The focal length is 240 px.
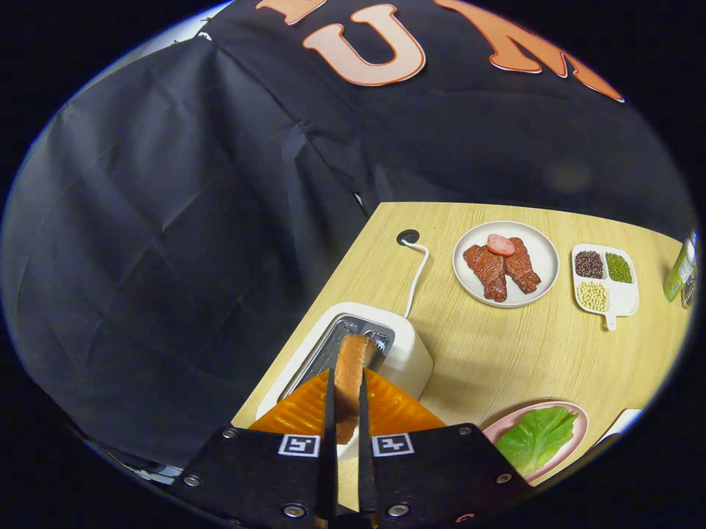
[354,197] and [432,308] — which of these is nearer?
[432,308]

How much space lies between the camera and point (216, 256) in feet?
2.185

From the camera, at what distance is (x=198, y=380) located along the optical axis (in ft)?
1.998

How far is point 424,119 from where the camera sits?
517mm

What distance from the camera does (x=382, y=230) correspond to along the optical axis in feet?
2.069

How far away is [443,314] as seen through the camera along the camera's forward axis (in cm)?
38.6

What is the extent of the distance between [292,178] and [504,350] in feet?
2.725

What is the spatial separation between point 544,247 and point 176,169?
3.056 ft

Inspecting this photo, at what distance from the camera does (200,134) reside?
525 millimetres

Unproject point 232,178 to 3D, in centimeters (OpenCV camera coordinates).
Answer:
(-38.6, -32.1, 66.2)

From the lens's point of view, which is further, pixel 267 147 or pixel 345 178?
pixel 345 178

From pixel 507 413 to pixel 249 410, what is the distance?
1.615 feet

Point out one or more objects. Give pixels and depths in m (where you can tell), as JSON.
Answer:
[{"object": "toaster", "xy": [385, 351], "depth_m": 0.216}, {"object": "pink tray", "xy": [573, 441]}, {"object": "bread slice", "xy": [351, 375], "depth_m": 0.128}, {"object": "tabletop", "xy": [503, 353], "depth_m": 0.289}]

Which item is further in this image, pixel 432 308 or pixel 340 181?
pixel 340 181

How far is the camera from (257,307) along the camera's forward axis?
79.5cm

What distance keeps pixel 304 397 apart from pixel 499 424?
29.0 centimetres

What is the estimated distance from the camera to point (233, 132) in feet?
2.016

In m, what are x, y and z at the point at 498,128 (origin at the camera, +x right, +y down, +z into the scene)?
(0.348, -0.381, 0.408)
